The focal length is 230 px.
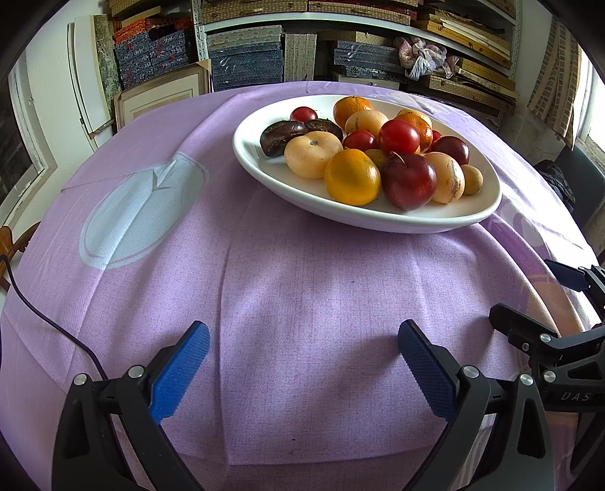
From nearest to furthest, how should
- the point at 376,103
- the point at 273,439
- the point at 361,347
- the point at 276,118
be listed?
1. the point at 273,439
2. the point at 361,347
3. the point at 276,118
4. the point at 376,103

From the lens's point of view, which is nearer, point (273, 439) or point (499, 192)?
point (273, 439)

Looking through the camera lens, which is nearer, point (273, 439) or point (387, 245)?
point (273, 439)

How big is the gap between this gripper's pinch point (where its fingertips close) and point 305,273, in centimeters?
2.6

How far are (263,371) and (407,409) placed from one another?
0.075 meters

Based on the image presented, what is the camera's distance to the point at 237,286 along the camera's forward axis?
5.14 inches

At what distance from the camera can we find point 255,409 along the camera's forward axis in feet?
0.299

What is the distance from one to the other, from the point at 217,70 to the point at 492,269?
140.6cm

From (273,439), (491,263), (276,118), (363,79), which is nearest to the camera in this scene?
(273,439)

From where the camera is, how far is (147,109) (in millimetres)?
881

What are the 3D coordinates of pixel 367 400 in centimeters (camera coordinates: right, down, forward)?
(3.1, 6.9, 9.4)

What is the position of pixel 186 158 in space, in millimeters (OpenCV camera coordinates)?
(-132, -112, 221)

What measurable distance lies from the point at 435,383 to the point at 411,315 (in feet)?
0.183

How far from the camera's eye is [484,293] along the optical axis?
0.125 meters

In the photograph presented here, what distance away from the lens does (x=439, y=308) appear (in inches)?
4.80

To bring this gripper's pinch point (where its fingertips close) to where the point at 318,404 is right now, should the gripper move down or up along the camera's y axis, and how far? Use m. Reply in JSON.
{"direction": "down", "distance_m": 0.034}

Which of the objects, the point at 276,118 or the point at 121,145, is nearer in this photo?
the point at 276,118

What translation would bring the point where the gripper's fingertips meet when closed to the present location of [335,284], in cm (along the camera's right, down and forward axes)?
(1.9, -1.9, 0.2)

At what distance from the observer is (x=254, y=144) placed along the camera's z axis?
0.633 feet

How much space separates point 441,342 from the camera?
0.359ft

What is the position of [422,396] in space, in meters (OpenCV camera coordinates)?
(0.060, 0.071, 0.092)

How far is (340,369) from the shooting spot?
10.4cm

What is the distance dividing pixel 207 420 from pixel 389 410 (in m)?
0.088

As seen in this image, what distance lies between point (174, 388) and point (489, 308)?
0.599 ft

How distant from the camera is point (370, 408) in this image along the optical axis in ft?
0.299

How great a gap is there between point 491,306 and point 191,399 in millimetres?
191

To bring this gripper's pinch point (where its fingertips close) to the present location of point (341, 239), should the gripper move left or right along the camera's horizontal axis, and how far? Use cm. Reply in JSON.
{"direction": "right", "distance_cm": 2.5}
